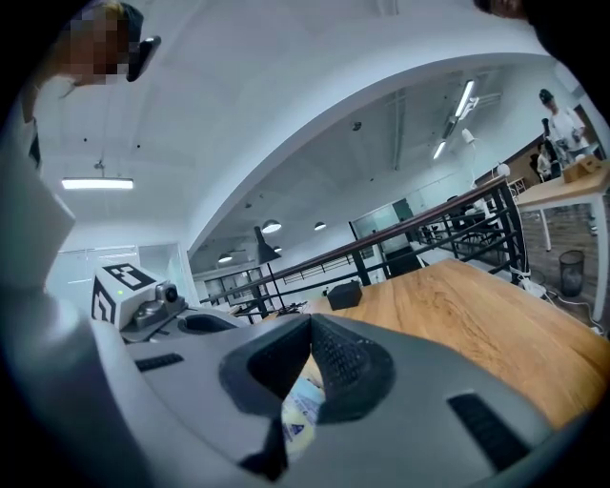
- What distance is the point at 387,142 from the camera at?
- 141 in
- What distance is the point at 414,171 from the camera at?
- 197 in
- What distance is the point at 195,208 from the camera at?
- 97 in
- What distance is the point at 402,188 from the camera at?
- 212 in
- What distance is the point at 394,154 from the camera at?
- 166 in
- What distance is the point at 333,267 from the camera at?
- 285 in
